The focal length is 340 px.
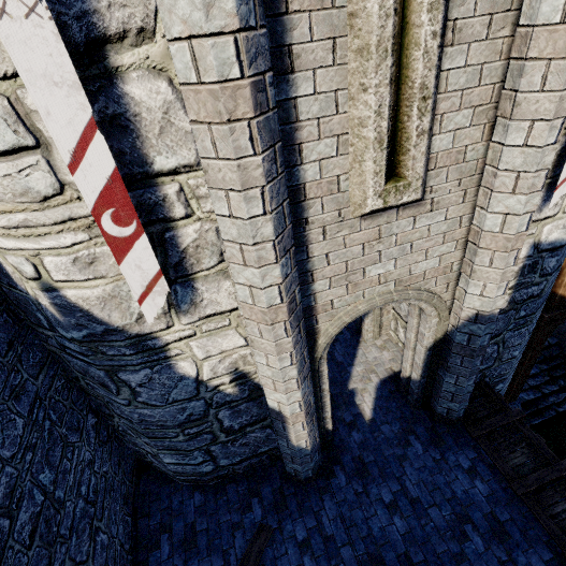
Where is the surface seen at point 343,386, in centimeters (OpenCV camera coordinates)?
(131, 221, 734)

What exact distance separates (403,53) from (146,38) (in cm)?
203

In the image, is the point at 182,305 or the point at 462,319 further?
the point at 462,319

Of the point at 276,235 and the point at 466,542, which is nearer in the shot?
the point at 276,235

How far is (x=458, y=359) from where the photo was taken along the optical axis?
17.4ft

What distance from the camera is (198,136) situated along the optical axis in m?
2.54

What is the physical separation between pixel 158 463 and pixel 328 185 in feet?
18.3

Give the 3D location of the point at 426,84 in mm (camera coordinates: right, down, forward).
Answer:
(1281, -1761, 2986)

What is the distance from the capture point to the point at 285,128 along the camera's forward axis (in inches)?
119

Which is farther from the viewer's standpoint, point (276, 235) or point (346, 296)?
point (346, 296)

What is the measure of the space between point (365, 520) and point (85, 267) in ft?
17.8

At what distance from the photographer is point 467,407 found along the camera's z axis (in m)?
6.56

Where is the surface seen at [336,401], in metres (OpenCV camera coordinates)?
(1.13, 2.44, 7.09)

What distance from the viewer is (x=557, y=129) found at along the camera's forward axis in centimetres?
317

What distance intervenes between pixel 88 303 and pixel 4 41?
2.21m

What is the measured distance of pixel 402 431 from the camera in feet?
21.0

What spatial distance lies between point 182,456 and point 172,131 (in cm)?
489

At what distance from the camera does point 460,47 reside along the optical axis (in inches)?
119

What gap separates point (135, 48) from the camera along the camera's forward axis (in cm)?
248

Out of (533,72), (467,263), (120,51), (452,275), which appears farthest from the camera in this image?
(452,275)

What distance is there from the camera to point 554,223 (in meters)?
4.83

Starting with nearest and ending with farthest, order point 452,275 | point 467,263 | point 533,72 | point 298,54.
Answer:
point 298,54 → point 533,72 → point 467,263 → point 452,275

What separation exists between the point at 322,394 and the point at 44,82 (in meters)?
4.95
